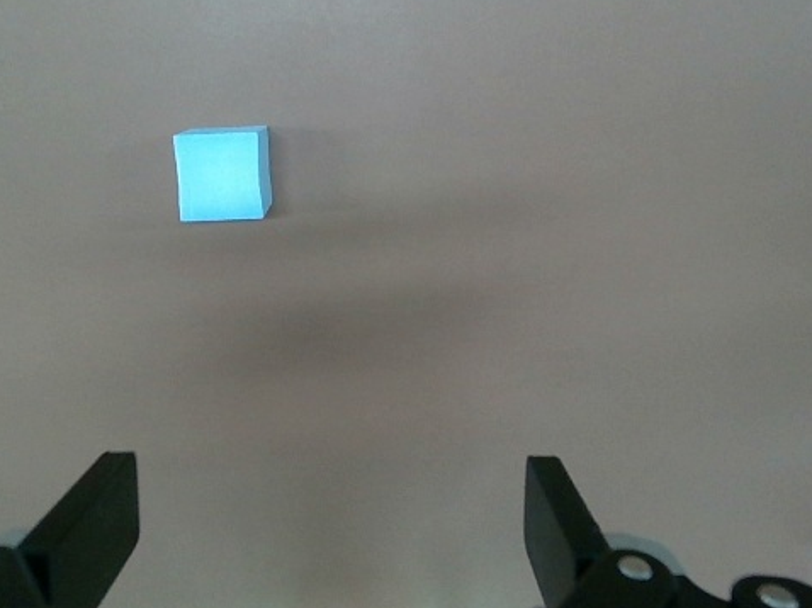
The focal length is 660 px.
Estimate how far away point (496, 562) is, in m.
0.608
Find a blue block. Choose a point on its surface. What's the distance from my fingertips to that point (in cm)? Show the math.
Where the fingertips would meet: pixel (334, 468), depth ≈ 16.4 cm
Blue block: pixel (225, 182), depth ≈ 44.5 cm
Forward = object depth − fingertip depth = 44.5 − 16.4 = 28.1 cm
Right of the fingertips ≈ -9.1 cm
Down from the fingertips ≈ -8.7 cm
Distance = √(forward² + right² + down²) = √(28.1² + (-9.1)² + (-8.7)²) = 30.8 cm
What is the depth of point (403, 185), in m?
0.523
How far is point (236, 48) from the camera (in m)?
0.492
